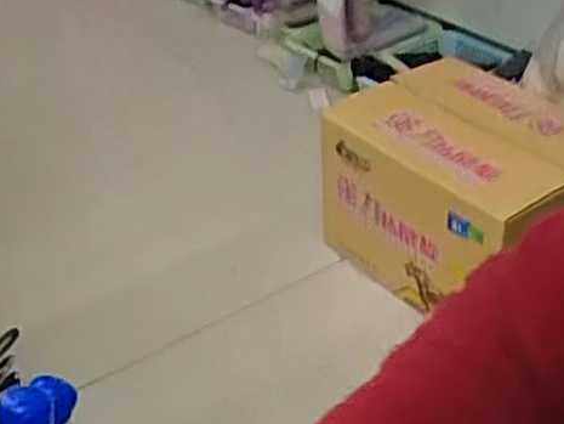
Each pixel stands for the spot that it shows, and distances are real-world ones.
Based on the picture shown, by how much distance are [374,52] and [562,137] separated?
0.78m

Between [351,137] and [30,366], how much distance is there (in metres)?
0.66

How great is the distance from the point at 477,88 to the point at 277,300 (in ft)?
1.62

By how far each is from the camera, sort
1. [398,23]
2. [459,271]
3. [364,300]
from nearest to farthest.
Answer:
[459,271] < [364,300] < [398,23]

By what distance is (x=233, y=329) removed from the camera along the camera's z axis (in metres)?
1.29

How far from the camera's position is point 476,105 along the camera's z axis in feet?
4.41

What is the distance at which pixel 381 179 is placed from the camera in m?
1.27

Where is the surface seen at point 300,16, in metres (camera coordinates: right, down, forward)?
(0.045, -0.480, 2.037)

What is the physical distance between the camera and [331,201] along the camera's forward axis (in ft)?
4.63

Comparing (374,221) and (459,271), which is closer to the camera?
(459,271)

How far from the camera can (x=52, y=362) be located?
4.641 ft

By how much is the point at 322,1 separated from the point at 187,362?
2.692 feet

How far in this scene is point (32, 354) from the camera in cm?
139.9

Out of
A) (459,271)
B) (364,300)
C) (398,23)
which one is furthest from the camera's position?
(398,23)

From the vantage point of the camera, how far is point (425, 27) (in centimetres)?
210.2

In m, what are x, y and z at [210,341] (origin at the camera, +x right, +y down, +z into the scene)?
(-0.111, 0.202, 1.283)

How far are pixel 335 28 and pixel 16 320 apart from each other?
0.90m

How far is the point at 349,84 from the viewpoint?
6.321 ft

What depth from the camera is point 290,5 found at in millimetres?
1982

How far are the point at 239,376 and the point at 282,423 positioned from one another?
9.6cm

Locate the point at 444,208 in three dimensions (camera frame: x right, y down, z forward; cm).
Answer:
(24.0, -0.5, 121.2)

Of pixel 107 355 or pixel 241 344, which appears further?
pixel 107 355
